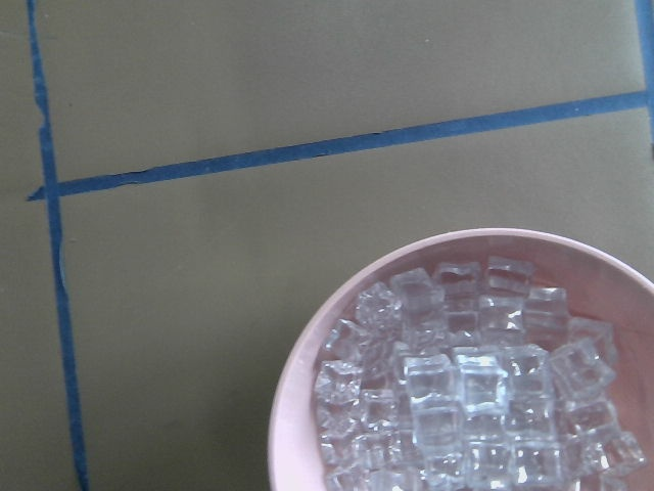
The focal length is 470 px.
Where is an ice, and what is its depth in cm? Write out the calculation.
Location: (337, 386)
Edge pixels: (316, 379), (360, 385)
Span in the image = √((360 - 316)² + (385 - 379)²) = 44 px
Real span ≈ 2.5 cm
Depth = focal length × real span / span in the image = 470 × 2.5 / 44 = 26.7 cm
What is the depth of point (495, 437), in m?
0.250
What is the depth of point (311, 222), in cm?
31.7
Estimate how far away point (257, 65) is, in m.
0.320
